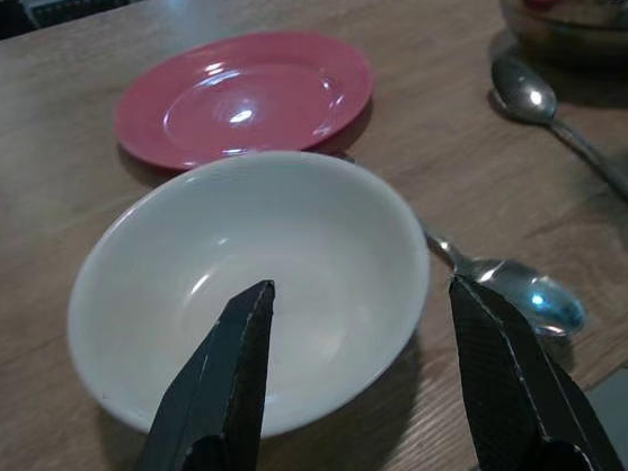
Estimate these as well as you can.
Operator: Quick one: depth of the point at (621, 124)?
Robot: ~31.4 cm.
Operator: The point at (468, 357) is less than 18 cm from camera, true? Reply YES or NO.
Robot: YES.
Operator: Measure how far the point at (299, 127) and the point at (621, 124) are from each other.
Robot: ~22.5 cm.
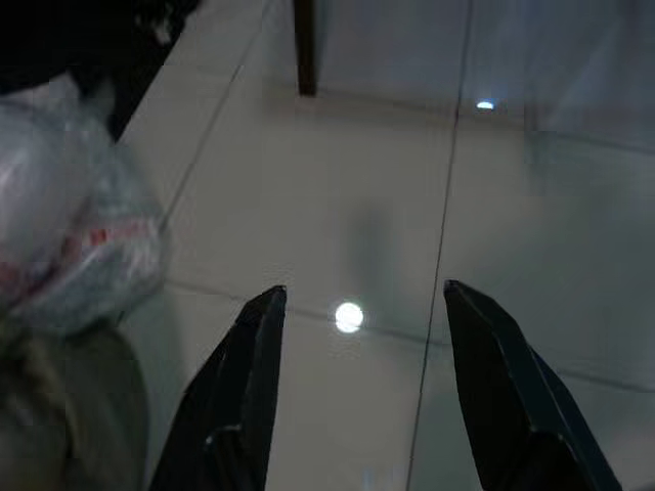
Operator: Quick one: depth of the point at (200, 67)?
Robot: ~95.8 cm.
Operator: The point at (511, 73) is less than 57 cm from camera, true? Reply YES or NO.
Robot: NO.
Operator: Measure how far the point at (271, 173) and the point at (142, 170) are from each other.
Robot: ~27.1 cm.
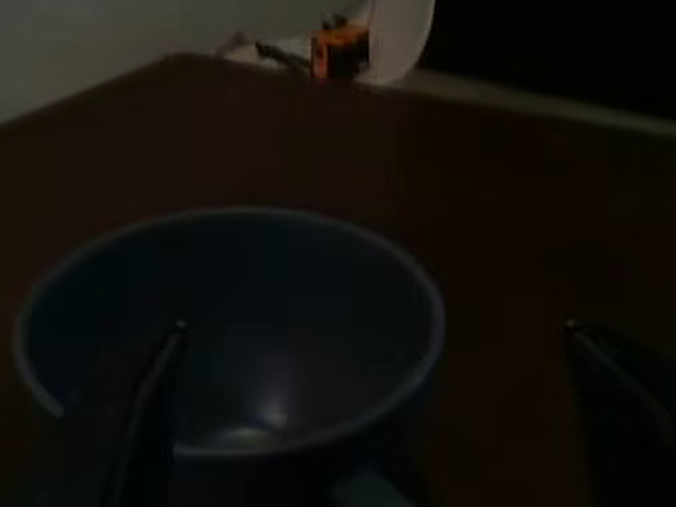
Operator: Quick one: depth of the point at (136, 376)?
Robot: ~8.8 cm.
Operator: The point at (613, 382) is less than 20 cm from camera, true? Reply YES or NO.
Robot: YES.
Operator: Measure how far the point at (343, 434) and the point at (330, 496) are from each other.
Robot: ~1.3 cm.
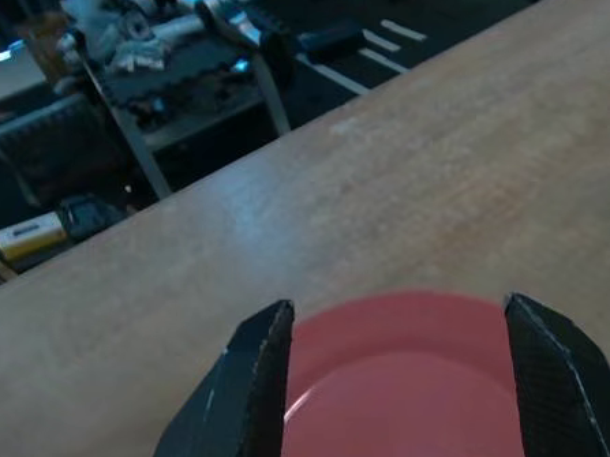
Operator: Quick one: depth of the point at (258, 450)?
Robot: ~7.8 cm.
Operator: The point at (407, 137) is less than 20 cm from camera, true? Reply YES or NO.
Robot: NO.
Operator: Measure how far the point at (407, 137) and the point at (400, 404) are from each other.
Robot: ~26.2 cm.
